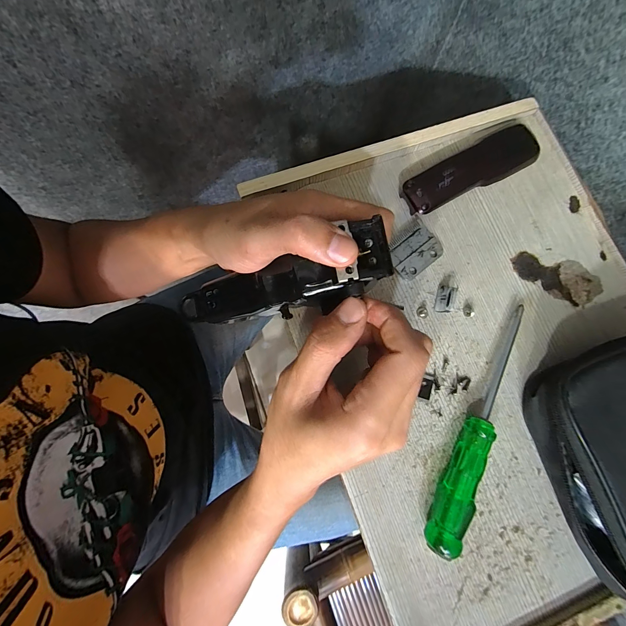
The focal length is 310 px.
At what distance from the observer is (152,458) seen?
0.388m

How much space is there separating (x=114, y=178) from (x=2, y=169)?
124 mm

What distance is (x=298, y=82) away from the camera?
1.455 ft

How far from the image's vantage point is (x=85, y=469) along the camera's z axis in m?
0.312

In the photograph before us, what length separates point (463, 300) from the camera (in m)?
0.259

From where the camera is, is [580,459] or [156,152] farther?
[156,152]

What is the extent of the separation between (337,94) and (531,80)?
0.948 feet

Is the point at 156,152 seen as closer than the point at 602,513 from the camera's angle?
No

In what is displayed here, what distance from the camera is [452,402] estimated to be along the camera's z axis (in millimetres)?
247

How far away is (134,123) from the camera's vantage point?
417 mm

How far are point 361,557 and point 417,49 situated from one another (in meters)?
0.926

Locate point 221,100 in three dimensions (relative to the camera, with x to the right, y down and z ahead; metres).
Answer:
(-0.126, -0.299, 0.429)

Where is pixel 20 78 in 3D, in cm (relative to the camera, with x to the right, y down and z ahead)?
(-30.0, -24.3, 32.4)

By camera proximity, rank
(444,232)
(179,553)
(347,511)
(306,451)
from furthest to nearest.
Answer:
(347,511), (179,553), (444,232), (306,451)

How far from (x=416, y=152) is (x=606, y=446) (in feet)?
0.872

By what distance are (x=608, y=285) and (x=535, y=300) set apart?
0.070 metres

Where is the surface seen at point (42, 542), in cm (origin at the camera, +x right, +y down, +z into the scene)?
(-19.4, 16.4, 24.5)

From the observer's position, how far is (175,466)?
1.538ft

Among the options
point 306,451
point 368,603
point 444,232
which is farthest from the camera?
point 368,603

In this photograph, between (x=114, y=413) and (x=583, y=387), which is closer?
(x=583, y=387)

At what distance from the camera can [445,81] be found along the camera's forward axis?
42.9 centimetres

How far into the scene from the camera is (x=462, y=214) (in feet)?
0.890

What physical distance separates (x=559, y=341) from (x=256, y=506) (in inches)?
10.52
